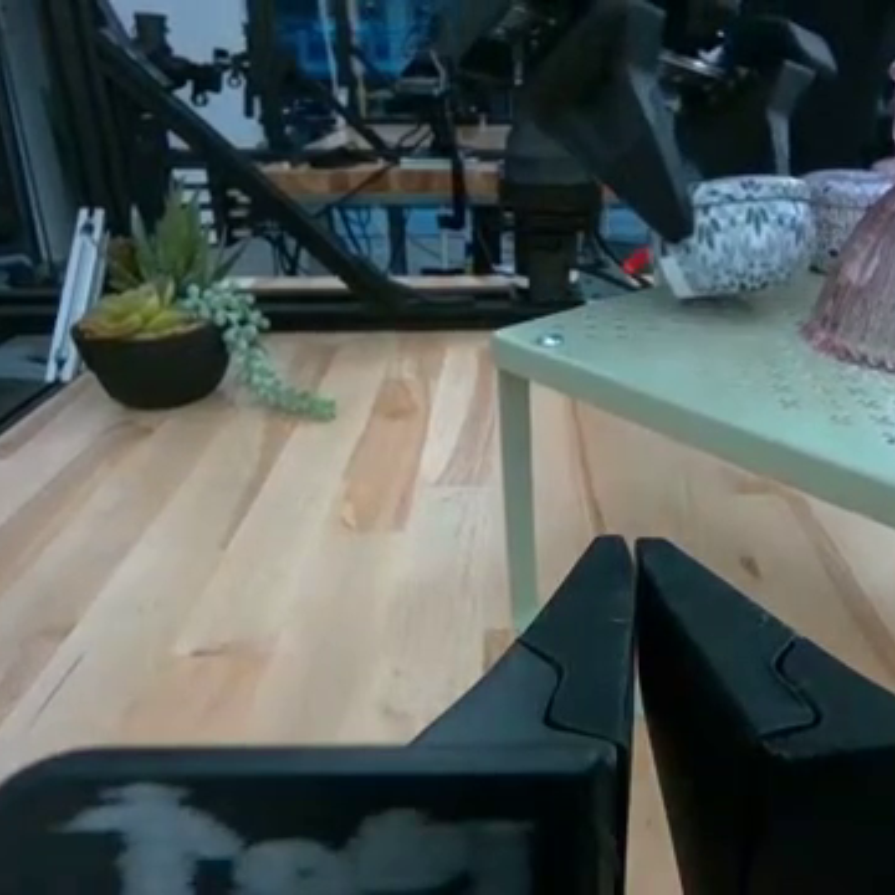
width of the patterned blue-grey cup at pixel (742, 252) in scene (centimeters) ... 4.7
